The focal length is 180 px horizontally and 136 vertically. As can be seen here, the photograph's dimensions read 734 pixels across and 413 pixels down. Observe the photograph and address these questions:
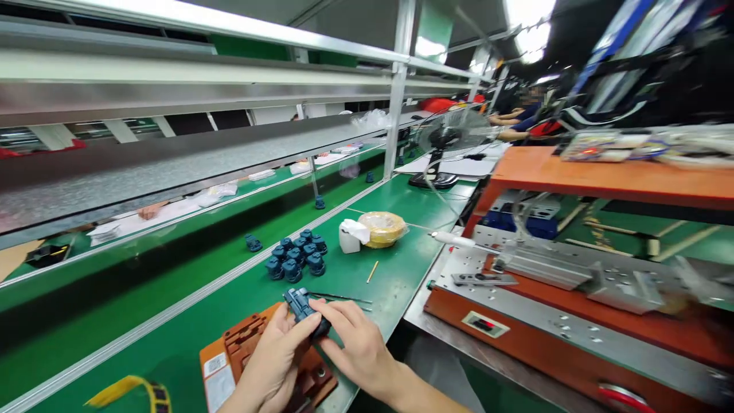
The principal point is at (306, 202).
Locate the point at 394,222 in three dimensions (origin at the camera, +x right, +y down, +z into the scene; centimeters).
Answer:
(26.5, 8.0, 54.8)

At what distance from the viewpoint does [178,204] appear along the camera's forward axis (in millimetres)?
1200

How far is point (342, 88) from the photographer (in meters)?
1.338

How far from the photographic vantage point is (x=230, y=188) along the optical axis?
4.334 ft

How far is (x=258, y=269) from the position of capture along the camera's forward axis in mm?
533

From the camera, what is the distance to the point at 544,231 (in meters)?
1.155

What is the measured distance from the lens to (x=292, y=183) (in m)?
1.376

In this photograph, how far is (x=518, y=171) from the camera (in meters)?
0.250

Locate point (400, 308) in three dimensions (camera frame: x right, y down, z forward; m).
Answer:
(0.213, 0.319, 0.409)

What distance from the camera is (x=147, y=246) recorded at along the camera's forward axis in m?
1.020

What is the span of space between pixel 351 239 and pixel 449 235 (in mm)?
244

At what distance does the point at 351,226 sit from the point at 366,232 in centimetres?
4.4

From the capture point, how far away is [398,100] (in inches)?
32.26

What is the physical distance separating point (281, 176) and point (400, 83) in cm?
108.1

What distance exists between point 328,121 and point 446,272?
3.082 ft

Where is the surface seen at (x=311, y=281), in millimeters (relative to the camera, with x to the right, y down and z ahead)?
(13, 288, 501)

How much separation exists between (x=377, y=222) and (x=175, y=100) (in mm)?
1520
